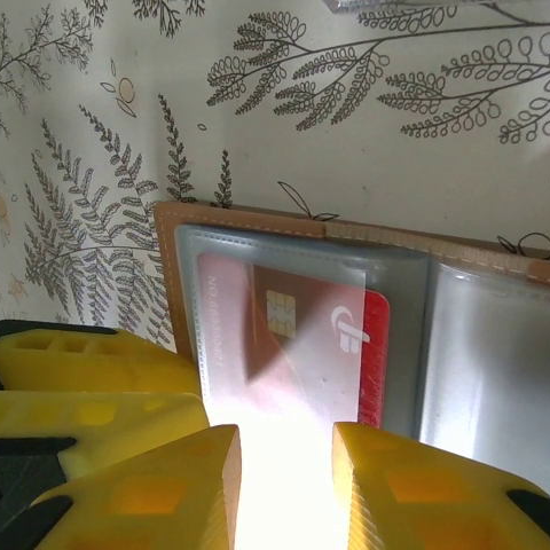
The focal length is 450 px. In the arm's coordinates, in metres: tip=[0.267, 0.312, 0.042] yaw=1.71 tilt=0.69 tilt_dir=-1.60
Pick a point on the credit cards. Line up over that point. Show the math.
Credit cards: at (290, 345)
Going straight down, the gripper lands at: (328, 409)
Error right in the image ≈ -0.011 m
Error up in the image ≈ 0.014 m
Image right, in the arm's axes = (cos(yaw), sin(yaw)) = (cos(1.71), sin(1.71)) = (-0.139, 0.990)
Image up, in the arm's axes = (-sin(yaw), cos(yaw)) = (-0.990, -0.139)
Move = error right × image right + error up × image up = -0.011 × (-0.139, 0.990) + 0.014 × (-0.990, -0.139) = (-0.012, -0.013) m
New position = tip + move = (0.267, 0.312) + (-0.012, -0.013) = (0.255, 0.299) m
Distance to move = √((-0.012)² + (-0.013)²) = 0.018 m
Lined up before moving (within 0.02 m)? 0.018 < 0.02, so yes
